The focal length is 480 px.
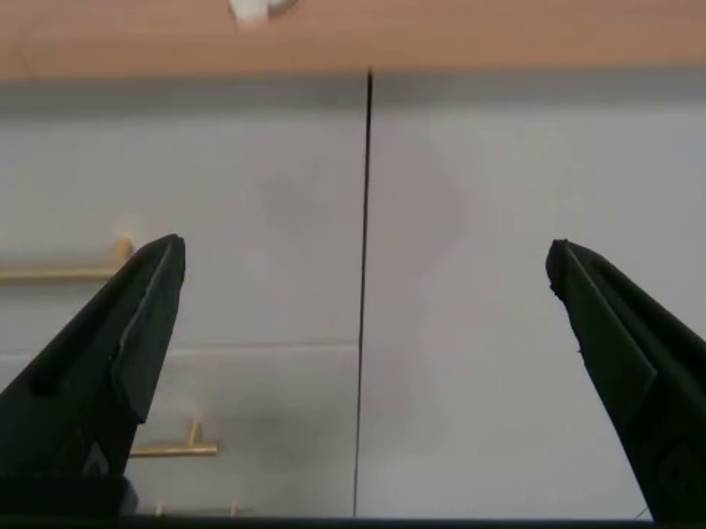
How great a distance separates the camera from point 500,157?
260mm

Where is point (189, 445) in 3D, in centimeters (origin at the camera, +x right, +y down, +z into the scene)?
(-16.4, 18.2, 47.5)

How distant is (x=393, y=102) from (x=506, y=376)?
0.312m

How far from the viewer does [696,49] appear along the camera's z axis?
0.210m

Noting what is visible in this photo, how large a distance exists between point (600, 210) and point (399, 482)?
440 millimetres

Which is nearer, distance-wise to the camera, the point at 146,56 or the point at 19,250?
the point at 146,56

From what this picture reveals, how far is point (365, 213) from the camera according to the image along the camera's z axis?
285 millimetres

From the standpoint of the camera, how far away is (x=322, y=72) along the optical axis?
0.206m

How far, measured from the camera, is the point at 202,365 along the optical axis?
397 mm

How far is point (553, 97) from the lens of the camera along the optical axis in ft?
0.766

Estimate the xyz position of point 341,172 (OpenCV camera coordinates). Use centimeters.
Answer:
(-0.6, -5.0, 26.0)

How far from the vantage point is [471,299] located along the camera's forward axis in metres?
0.357

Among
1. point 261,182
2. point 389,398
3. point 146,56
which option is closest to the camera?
point 146,56

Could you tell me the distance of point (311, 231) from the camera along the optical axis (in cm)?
29.2

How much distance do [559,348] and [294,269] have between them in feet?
0.818

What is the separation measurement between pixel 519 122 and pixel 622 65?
0.049 m

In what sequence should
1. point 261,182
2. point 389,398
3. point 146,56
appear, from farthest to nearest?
point 389,398
point 261,182
point 146,56

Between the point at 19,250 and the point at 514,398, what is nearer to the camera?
the point at 19,250

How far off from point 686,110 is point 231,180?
0.236 m

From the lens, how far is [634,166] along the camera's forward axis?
0.890 feet

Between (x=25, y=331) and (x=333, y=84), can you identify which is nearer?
(x=333, y=84)

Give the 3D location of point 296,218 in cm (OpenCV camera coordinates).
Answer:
(-3.4, -2.8, 28.4)

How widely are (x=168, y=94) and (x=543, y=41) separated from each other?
166 mm
